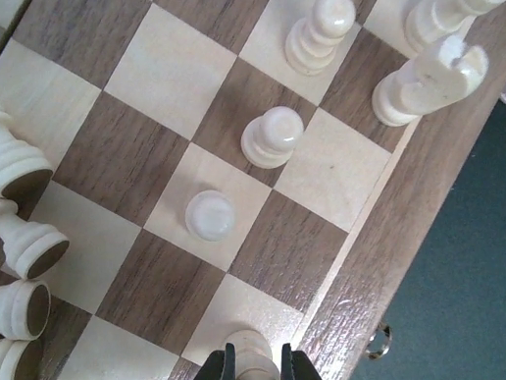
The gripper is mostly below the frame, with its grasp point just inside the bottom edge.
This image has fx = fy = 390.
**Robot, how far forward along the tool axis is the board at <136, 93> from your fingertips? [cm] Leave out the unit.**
5.0

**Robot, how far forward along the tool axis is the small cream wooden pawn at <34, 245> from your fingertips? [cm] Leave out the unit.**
1.7

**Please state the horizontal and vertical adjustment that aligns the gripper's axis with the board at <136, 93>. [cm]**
left: 3.8, up: 6.0

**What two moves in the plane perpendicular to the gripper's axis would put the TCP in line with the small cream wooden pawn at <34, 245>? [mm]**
left: 60, up: 26

